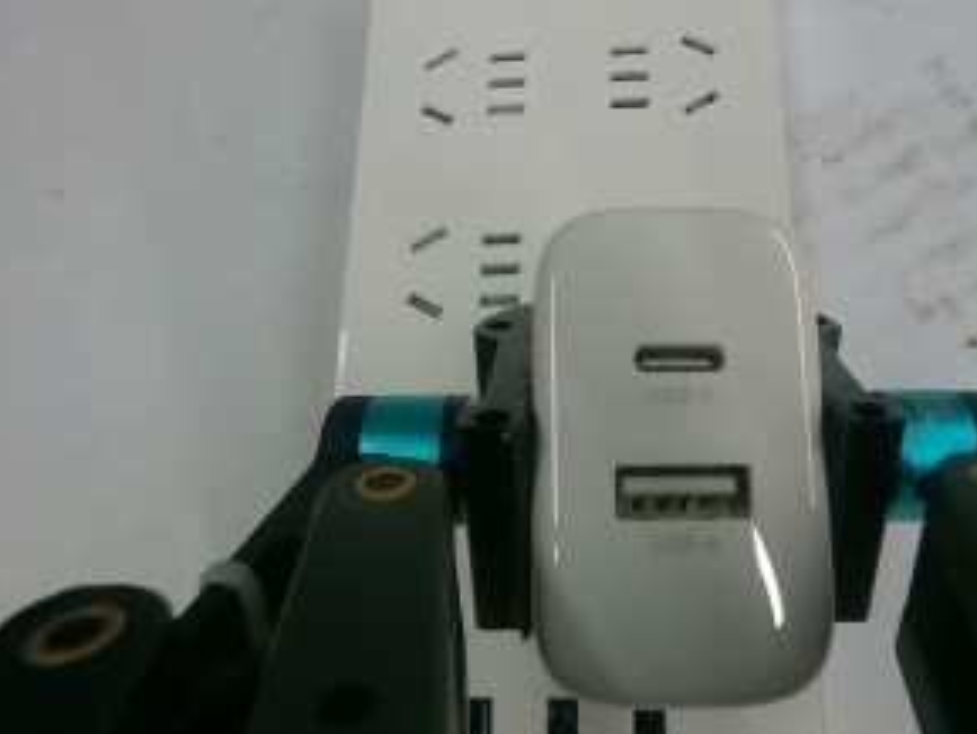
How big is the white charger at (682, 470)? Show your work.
Real span ≈ 6.1 cm
Edges: (682, 211), (682, 705)
Span in the image = 705 - 211 = 494 px
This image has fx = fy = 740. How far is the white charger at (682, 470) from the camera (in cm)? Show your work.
Depth = focal length · real span / span in the image = 740 · 6.1 / 494 = 9.1 cm
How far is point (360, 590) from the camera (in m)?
0.061
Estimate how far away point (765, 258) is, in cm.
9.5
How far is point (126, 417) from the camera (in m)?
0.171
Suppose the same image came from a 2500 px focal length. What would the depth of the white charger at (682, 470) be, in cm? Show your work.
Depth = focal length · real span / span in the image = 2500 · 6.1 / 494 = 30.9 cm
